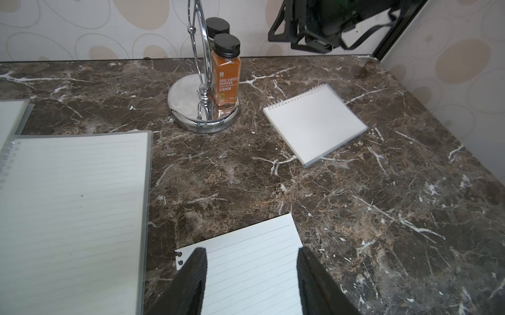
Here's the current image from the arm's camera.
Lowering the maximum range of a depth filter until one of the small notebook at (313, 119) or the lined page at (251, 284) is dropped, which goes first?
the small notebook
If rows were numbered upward starting from the bottom edge, which of the lined page at (251, 284) or the small notebook at (313, 119) would be in a lower-numbered row?
the lined page
Suppose one were moved onto the camera's line of sight to the other, both keeping their distances. Which of the lined page at (251, 284) or the small notebook at (313, 119) would be blocked?
the small notebook
